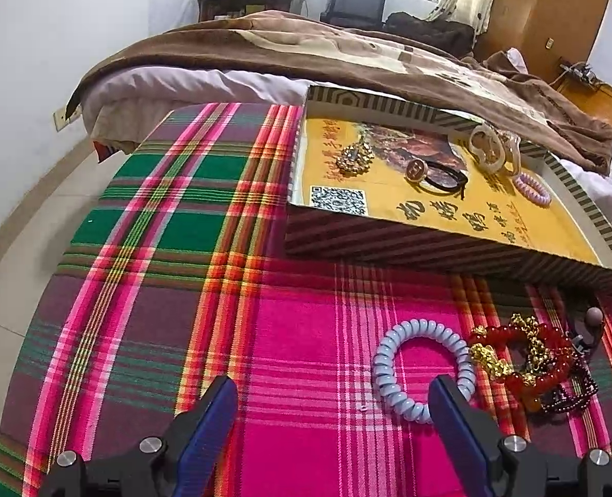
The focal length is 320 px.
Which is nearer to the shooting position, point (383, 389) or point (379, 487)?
point (379, 487)

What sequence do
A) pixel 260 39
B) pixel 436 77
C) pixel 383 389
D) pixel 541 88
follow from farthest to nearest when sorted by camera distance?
pixel 541 88 > pixel 436 77 > pixel 260 39 > pixel 383 389

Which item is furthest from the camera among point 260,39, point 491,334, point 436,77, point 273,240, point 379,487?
point 436,77

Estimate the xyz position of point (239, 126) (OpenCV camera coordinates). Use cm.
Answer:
(-6.8, -12.4, 30.0)

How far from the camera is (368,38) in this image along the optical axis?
4.278 ft

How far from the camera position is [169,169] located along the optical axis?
0.238 m

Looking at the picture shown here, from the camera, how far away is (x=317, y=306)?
0.521ft

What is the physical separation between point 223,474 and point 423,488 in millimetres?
82

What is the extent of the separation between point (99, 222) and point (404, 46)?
5.911 feet

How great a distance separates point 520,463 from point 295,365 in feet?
0.331

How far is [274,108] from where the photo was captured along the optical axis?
1.124 feet

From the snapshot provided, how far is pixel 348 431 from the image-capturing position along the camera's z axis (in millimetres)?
114

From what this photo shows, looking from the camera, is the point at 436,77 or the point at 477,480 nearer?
the point at 477,480

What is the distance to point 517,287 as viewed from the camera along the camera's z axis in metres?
0.185

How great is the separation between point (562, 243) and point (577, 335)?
0.403ft

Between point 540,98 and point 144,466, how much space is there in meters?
1.845

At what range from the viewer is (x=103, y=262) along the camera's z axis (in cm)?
16.5

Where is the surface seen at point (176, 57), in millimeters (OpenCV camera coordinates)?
(-282, -419, 557)

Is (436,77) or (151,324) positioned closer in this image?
(151,324)

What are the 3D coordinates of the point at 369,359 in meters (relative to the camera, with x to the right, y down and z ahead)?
(0.029, 0.051, 0.140)

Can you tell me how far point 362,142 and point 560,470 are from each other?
0.877 ft

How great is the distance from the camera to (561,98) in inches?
43.49

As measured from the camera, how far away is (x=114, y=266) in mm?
164
